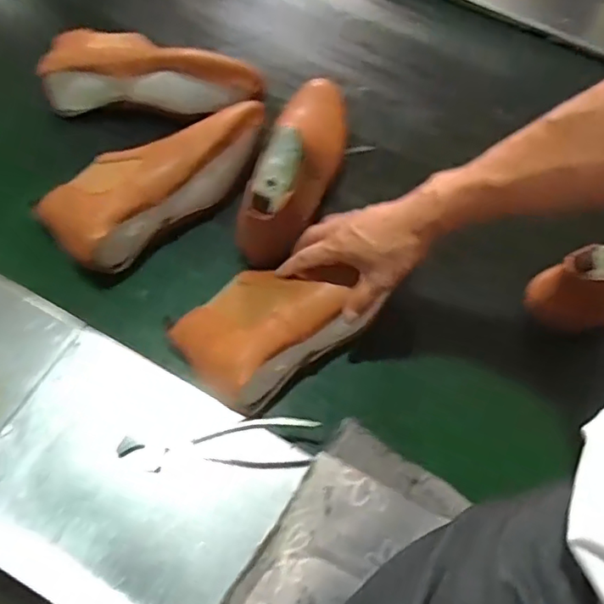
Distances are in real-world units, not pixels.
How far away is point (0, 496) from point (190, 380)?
208mm

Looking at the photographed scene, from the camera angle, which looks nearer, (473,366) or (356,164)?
(473,366)

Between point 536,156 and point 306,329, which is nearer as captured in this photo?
point 536,156

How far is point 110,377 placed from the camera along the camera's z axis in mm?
591

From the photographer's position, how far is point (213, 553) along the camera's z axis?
1.720 ft

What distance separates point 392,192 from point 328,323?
27.7cm

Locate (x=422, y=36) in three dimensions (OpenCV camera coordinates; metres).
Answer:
(0.192, -0.422, 0.895)

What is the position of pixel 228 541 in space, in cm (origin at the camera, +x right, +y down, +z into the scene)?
(-6.9, 22.6, 53.0)

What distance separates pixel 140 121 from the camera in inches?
30.81

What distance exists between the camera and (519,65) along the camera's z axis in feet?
2.898

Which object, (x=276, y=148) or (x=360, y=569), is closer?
(x=360, y=569)

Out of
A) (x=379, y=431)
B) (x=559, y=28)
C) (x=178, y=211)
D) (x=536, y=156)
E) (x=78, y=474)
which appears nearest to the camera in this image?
(x=536, y=156)

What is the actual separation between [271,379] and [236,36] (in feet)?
1.933

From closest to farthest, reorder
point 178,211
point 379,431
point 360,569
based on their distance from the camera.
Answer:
point 360,569, point 379,431, point 178,211

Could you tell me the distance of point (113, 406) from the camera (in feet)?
1.907

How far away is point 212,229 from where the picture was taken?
0.702 meters

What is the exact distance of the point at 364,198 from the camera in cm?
76.8

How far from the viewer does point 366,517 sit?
49.2 centimetres

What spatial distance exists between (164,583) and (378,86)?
711 millimetres

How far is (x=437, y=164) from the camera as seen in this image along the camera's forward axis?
79.9 centimetres

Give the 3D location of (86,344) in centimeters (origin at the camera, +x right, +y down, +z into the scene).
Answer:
(-22.9, 4.6, 59.7)

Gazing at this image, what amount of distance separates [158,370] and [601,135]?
45.5 cm

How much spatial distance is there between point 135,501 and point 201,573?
9.4 cm
